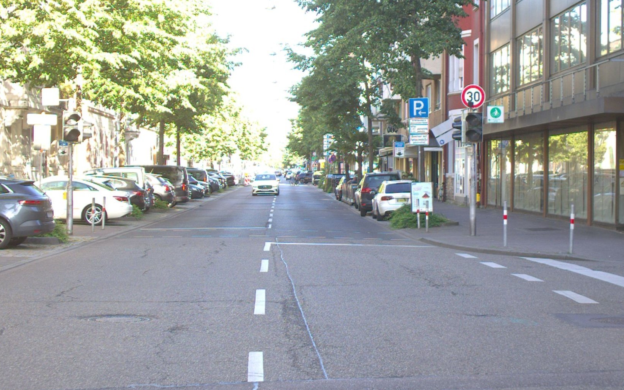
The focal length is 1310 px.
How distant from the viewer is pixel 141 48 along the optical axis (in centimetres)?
4368

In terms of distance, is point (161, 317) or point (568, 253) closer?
point (161, 317)

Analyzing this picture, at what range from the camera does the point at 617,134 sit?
34097 mm

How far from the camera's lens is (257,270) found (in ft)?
65.3

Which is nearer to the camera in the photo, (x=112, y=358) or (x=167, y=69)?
(x=112, y=358)

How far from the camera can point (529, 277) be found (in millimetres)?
18882

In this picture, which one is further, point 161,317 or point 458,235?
point 458,235

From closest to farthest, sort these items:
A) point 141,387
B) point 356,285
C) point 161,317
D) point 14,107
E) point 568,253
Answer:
point 141,387 < point 161,317 < point 356,285 < point 568,253 < point 14,107

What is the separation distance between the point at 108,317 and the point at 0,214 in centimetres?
1293

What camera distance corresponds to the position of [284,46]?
212 ft

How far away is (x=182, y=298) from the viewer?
1540 centimetres

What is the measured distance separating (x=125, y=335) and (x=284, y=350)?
162 cm

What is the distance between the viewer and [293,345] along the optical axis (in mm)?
11438

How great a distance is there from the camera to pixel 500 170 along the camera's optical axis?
5361 cm

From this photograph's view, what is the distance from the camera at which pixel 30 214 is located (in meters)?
25.8

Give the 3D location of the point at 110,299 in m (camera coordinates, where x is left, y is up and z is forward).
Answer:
(2.34, -1.21, 15.26)

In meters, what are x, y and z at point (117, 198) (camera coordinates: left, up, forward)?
(5.34, -0.10, 36.00)

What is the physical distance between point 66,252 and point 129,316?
10831 millimetres

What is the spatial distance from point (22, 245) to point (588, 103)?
13735 millimetres

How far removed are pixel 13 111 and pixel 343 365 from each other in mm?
43590

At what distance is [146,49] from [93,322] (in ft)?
99.5

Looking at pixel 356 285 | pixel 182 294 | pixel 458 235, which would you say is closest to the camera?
pixel 182 294

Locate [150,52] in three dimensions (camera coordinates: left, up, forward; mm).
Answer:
(5234, 4607, 42511)
